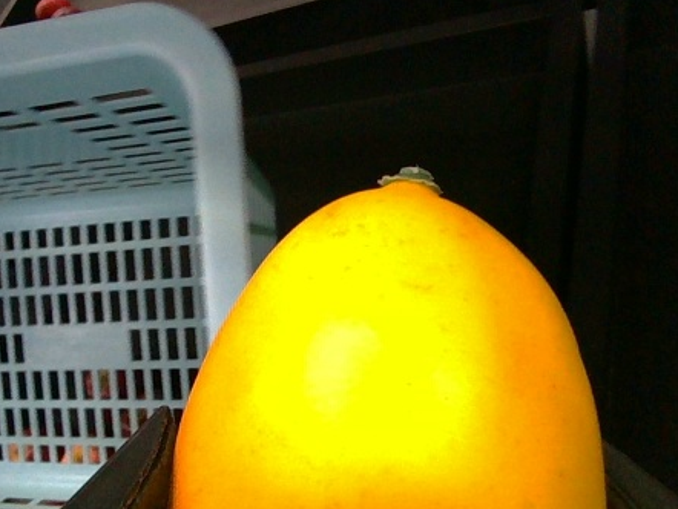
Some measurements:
Q: How much larger is the depth of point (5,190) than that of the yellow mango at pixel (390,402)?
A. 95.8cm
B. 45.8cm
C. 31.7cm
D. 66.2cm
A: C. 31.7cm
Q: Estimate depth: point (316,482).
A. 4.4cm
B. 6.4cm
A: B. 6.4cm
Q: Quick one: depth of point (295,410)?
A. 3.5cm
B. 1.8cm
C. 6.7cm
A: C. 6.7cm
Q: From where this photo was taken, how far away is point (91,364)?
A. 24.6cm
B. 42.0cm
A: B. 42.0cm
Q: Need to know if point (388,443) is further from the camera than point (128,174).
A. Yes
B. No
A: B. No
Q: distance camera point (167,468)
A. 23.6cm
B. 13.5cm
C. 7.7cm
A: C. 7.7cm
Q: Calculate the distance from the yellow mango at pixel (390,402) to point (316,482).
A: 1.2cm
